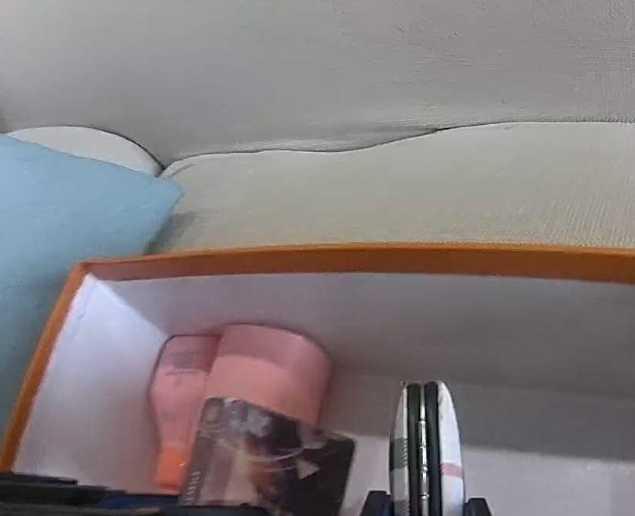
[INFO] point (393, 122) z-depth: 17.5 inches.
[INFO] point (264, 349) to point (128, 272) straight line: 2.7 inches.
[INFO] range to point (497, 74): 14.8 inches.
